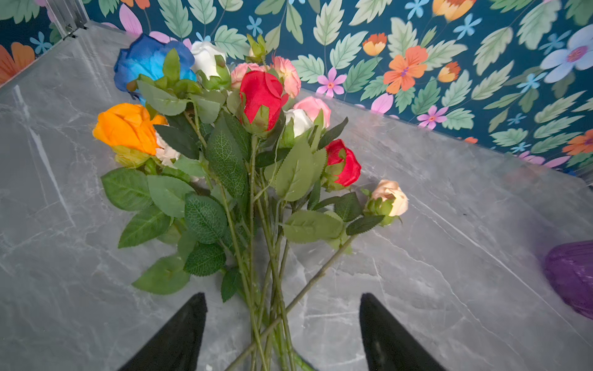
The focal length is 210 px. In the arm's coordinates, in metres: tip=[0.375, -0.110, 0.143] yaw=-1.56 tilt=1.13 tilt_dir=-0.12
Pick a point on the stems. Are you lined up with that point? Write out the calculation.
Stems: at (277, 289)
Where the gripper would land if lowered straight down: (253, 326)
Gap right in the picture ~ 0.017 m
Gap up in the picture ~ 0.026 m
Picture right, in the arm's axes = (cos(yaw), sin(yaw)) = (cos(-1.56), sin(-1.56)) = (0.011, -1.000)
Picture up, in the arm's axes = (-sin(yaw), cos(yaw)) = (1.000, 0.011)
Move = gap right * picture right + gap up * picture up = 0.017 * (0.011, -1.000) + 0.026 * (1.000, 0.011) = (0.026, -0.017) m
New position = tip + move = (0.375, -0.110) + (0.026, -0.017) = (0.401, -0.127) m
Distance to move = sqrt(0.026**2 + (-0.017)**2) = 0.031 m
Lined up (within 0.02 m)? 0.031 >= 0.02, so no
